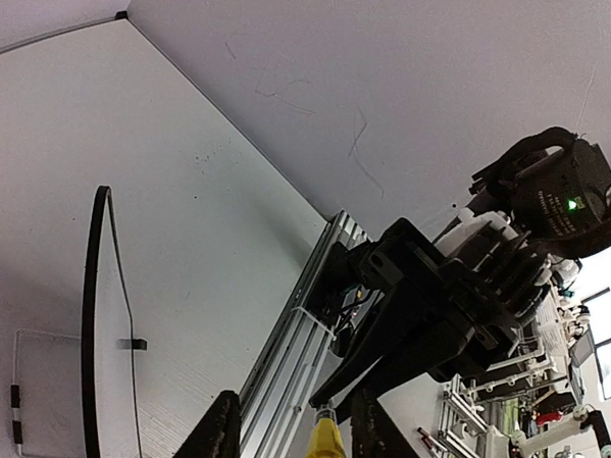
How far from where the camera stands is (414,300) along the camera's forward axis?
0.559 ft

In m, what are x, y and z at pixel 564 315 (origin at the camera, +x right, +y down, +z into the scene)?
(2.047, 0.686, 2.163)

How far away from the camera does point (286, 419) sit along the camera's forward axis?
1.596 ft

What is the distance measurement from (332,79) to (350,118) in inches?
3.58

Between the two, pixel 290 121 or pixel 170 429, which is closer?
pixel 170 429

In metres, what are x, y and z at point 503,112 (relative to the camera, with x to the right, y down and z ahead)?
(0.381, -0.222, 0.568)

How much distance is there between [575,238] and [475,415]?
35.53 inches

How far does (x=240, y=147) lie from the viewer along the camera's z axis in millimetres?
725

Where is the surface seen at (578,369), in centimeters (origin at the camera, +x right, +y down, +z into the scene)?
(199.6, 102.7, 184.7)

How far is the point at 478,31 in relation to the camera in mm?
500

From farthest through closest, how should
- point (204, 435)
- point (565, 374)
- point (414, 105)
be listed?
point (565, 374) > point (414, 105) > point (204, 435)

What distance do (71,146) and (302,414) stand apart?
1.862 feet

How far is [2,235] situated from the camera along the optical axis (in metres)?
0.328

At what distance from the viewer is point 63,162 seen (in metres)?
0.431

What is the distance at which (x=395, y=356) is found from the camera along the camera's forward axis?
165 mm

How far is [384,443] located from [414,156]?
0.686 m

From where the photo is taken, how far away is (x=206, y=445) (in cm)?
6.3

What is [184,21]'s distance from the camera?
0.659 m

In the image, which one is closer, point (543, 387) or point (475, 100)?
point (475, 100)

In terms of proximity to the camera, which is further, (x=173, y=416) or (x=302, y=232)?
(x=302, y=232)

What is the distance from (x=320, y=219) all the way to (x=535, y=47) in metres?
0.586

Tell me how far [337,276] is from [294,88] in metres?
0.396

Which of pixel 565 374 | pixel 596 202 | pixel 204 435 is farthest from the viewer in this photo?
pixel 565 374
